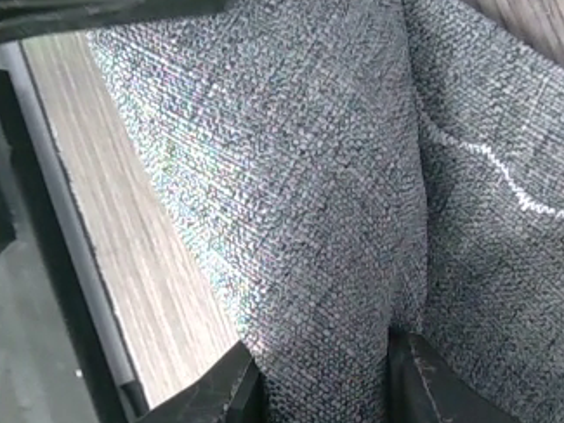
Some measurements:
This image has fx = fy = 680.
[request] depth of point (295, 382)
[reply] From where the picture was taken, point (295, 382) is about 4.4 in away.
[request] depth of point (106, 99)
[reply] From where the picture was taken, point (106, 99) is about 9.0 in away.
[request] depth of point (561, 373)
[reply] From where the picture was taken, point (561, 373) is about 4.8 in away.
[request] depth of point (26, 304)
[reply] From where the picture was taken, point (26, 304) is about 11.7 in away.
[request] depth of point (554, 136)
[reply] From where the picture was taken, point (554, 136) is about 4.6 in away.
